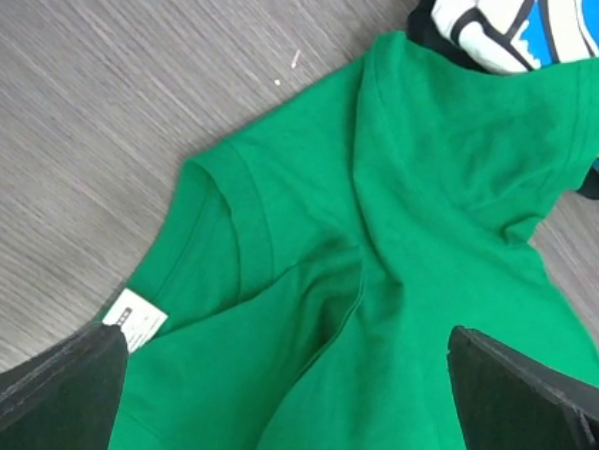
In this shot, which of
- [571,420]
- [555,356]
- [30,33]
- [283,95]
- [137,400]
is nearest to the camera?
[571,420]

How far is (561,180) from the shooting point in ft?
1.185

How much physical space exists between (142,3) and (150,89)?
0.134 feet

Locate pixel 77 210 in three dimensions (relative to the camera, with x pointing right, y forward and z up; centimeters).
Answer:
(-10.9, 27.8, 0.7)

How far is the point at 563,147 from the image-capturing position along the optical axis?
0.330 metres

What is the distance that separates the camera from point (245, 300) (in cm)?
31.7

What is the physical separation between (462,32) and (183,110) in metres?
0.149

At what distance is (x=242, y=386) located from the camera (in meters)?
0.317

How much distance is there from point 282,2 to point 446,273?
0.198 meters

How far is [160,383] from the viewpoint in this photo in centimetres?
29.7

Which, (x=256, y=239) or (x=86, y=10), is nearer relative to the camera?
(x=86, y=10)

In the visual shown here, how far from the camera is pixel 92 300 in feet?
0.930

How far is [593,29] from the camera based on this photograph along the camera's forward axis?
0.310m

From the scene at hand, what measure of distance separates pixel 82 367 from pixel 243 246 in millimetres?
199

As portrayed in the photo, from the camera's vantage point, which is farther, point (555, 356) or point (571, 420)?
point (555, 356)

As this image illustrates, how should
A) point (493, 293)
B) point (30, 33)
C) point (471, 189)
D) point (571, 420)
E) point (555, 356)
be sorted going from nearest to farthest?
point (571, 420) → point (30, 33) → point (471, 189) → point (493, 293) → point (555, 356)

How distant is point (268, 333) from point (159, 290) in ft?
0.222

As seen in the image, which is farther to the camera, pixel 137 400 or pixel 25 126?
pixel 137 400

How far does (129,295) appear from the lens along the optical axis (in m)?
0.286

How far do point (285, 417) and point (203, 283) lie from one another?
95 millimetres

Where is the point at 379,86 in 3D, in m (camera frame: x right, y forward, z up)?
(0.044, 0.317, 0.076)

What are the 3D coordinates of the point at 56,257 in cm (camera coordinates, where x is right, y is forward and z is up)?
(-12.0, 27.5, -1.6)

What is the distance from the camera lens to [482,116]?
32.8 centimetres
